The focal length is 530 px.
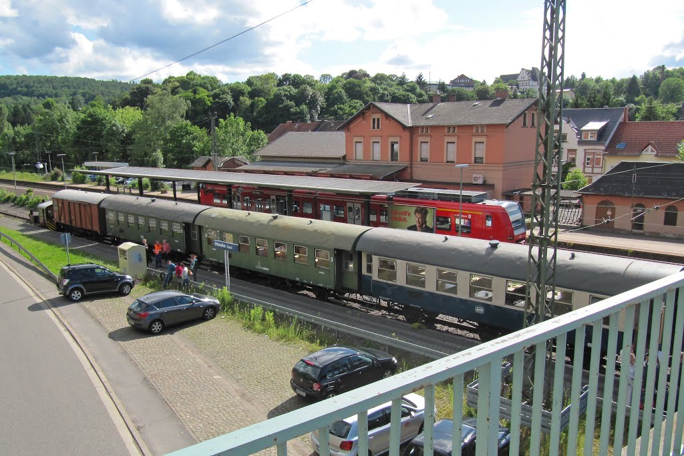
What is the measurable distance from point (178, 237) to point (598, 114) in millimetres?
49975

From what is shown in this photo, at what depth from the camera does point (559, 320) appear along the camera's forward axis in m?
2.47

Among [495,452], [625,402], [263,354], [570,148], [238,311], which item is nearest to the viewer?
[495,452]

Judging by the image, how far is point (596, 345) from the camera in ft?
8.51

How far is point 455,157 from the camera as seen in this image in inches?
1692

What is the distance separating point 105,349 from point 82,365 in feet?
4.59

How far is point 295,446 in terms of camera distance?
10.6 m

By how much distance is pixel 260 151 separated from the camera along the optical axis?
5788cm

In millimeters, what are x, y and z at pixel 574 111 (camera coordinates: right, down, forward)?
(27486, -13763, 62500)

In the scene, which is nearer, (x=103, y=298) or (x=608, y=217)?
(x=103, y=298)

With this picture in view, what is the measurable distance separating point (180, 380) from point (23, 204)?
51.4 metres

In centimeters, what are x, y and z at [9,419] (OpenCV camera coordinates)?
(-769, 443, 1220)

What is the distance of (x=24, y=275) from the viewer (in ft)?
89.3

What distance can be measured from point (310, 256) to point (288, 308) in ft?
7.56

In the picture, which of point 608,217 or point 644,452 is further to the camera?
point 608,217

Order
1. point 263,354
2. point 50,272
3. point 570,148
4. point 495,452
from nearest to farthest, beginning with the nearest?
point 495,452, point 263,354, point 50,272, point 570,148

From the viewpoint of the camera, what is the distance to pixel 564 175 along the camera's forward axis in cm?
5459

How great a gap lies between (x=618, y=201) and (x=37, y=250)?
38.9 metres

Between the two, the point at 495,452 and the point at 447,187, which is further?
the point at 447,187

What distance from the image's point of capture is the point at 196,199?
5438 cm

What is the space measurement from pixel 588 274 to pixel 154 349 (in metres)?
13.3

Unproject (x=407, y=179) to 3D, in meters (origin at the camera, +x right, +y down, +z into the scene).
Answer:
(5.63, -4.16, 45.66)

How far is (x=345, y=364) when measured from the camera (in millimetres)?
13250
